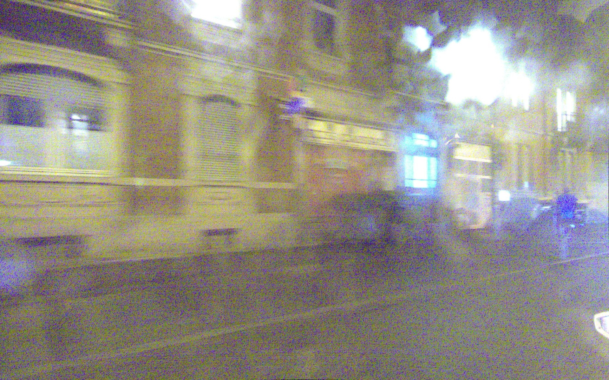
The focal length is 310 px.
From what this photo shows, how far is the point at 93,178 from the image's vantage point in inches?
245

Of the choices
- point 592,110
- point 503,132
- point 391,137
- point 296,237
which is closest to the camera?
point 296,237

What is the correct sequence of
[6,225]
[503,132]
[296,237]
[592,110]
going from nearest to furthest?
[6,225], [296,237], [503,132], [592,110]

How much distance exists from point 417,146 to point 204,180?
7588 mm

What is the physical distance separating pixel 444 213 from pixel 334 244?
17.1 ft

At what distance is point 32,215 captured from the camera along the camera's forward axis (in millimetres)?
5677

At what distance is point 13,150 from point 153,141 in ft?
7.81

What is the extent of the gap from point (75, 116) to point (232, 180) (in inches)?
298

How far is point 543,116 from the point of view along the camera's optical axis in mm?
15405

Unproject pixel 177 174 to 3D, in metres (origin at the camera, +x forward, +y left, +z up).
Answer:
(7.00, 2.90, 0.37)

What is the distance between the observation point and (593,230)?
13.0m

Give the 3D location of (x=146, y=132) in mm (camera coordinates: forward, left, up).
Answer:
(6674, 3420, 1233)

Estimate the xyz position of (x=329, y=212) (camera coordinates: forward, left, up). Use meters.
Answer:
(9.15, -0.66, -0.56)

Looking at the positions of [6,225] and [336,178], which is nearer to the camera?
[6,225]

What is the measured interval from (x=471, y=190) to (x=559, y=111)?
858cm

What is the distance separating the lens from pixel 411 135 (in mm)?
11063

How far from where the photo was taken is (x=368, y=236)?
8517mm

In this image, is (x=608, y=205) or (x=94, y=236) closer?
(x=94, y=236)

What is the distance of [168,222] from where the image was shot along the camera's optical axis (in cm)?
679

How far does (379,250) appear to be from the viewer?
8184 millimetres

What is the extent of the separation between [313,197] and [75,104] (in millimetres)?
5773

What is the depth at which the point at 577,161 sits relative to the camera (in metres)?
17.2

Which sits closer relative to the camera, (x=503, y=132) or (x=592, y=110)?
(x=503, y=132)
